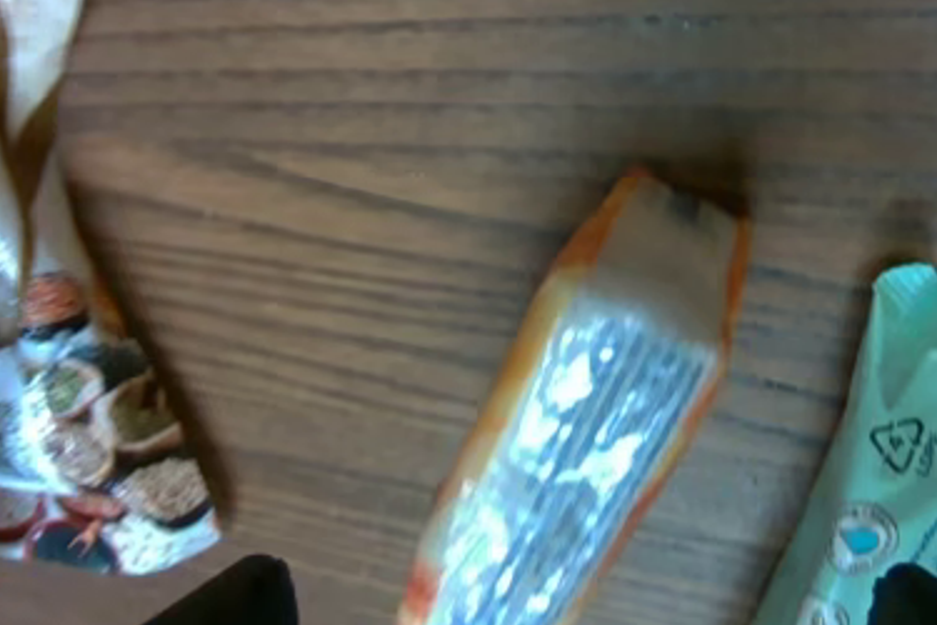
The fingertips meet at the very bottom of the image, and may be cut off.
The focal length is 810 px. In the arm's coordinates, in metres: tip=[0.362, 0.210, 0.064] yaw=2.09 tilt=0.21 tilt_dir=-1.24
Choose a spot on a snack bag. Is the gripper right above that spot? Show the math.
Snack bag: at (600, 398)
Going straight down, the gripper lands at: (618, 504)
Error right in the image ≈ -0.003 m
Error up in the image ≈ 0.017 m
Image right, in the arm's axes = (cos(yaw), sin(yaw)) = (cos(2.09), sin(2.09)) = (-0.496, 0.868)
Image up, in the arm's axes = (-sin(yaw), cos(yaw)) = (-0.868, -0.496)
Move = error right × image right + error up × image up = -0.003 × (-0.496, 0.868) + 0.017 × (-0.868, -0.496) = (-0.013, -0.011) m
Target = tip + move = (0.362, 0.210) + (-0.013, -0.011) = (0.349, 0.199) m
Length of the move = √((-0.013)² + (-0.011)²) = 0.017 m
Lined up (within 0.02 m)? 0.017 < 0.02, so yes
